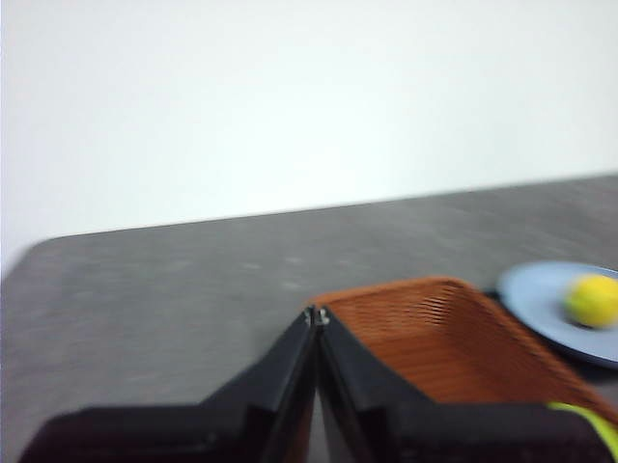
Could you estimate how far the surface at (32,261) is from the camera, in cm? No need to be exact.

approximately 69 cm

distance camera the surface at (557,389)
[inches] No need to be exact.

approximately 14 in

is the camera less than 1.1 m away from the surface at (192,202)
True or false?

true

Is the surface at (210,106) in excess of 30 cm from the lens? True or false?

true

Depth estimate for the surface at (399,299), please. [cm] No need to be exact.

approximately 49 cm

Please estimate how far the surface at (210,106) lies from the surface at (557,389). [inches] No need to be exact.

approximately 24 in

